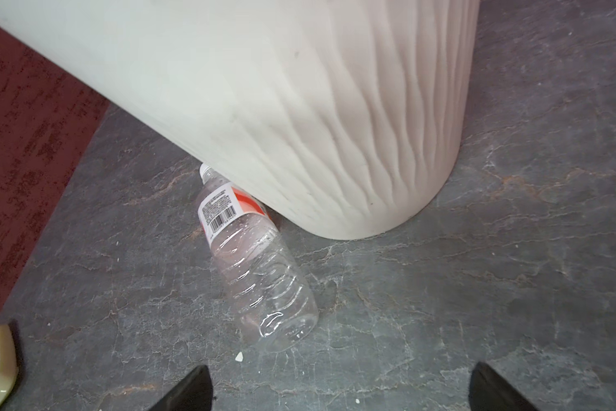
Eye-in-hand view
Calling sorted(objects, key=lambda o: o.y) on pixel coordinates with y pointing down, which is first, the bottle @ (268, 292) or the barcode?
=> the barcode
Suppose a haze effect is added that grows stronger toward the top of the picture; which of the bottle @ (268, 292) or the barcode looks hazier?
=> the barcode
